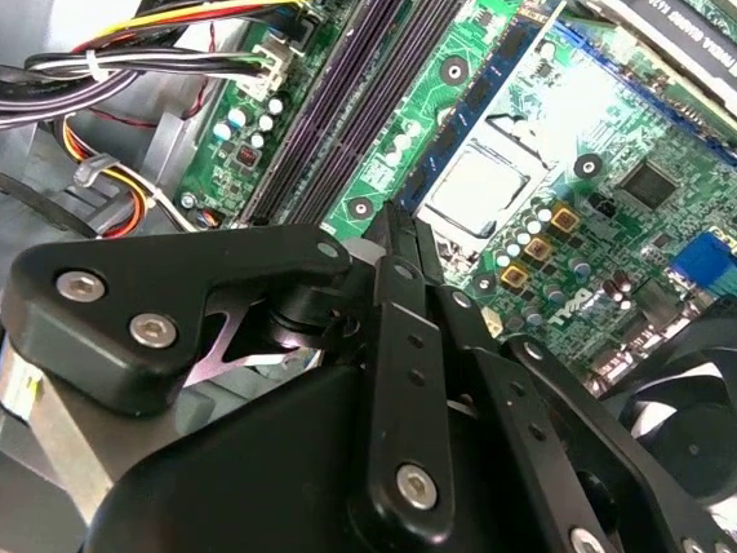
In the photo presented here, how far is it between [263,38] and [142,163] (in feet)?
0.29

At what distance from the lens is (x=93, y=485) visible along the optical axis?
65mm

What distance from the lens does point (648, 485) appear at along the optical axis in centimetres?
9.1

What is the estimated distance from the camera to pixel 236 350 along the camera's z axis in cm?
10.3

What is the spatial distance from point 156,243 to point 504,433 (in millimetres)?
66

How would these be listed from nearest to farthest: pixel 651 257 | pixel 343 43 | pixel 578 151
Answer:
pixel 343 43 < pixel 578 151 < pixel 651 257

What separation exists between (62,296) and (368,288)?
0.211ft

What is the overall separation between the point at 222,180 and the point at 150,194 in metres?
0.03

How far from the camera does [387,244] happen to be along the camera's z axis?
14.4 centimetres

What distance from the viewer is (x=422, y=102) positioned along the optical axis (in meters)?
0.22

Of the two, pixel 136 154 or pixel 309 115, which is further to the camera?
pixel 136 154

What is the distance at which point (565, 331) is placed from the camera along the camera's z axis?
278 millimetres

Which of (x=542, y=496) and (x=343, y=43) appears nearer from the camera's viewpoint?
(x=542, y=496)

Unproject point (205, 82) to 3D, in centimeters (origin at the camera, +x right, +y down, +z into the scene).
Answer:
(-7.3, -8.7, 22.5)

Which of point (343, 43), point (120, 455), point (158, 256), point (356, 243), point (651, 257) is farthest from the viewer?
point (651, 257)

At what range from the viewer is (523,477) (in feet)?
0.24

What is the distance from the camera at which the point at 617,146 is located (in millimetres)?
226

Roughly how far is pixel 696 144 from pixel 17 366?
25.6 centimetres

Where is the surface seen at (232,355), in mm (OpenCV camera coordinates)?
(-27, 16, 102)

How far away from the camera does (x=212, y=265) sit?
90 millimetres

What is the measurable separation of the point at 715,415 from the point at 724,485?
0.02m

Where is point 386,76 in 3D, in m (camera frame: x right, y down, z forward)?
(0.008, -0.084, 0.214)

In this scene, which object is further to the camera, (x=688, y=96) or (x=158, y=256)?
(x=688, y=96)
